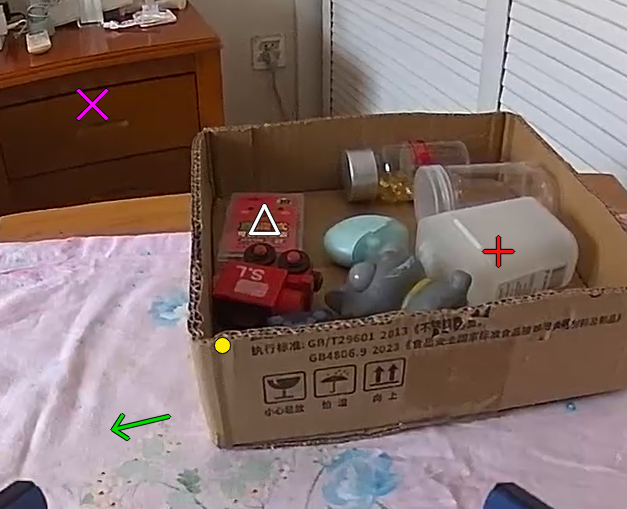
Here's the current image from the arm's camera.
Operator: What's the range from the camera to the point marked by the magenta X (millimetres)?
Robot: 1156
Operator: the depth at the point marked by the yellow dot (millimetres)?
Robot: 293
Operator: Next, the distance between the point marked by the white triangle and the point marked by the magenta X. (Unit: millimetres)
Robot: 812
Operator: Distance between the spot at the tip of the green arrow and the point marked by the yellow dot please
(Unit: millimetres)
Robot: 104
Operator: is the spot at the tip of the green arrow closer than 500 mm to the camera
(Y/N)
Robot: Y
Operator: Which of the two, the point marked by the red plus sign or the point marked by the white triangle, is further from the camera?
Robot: point marked by the white triangle
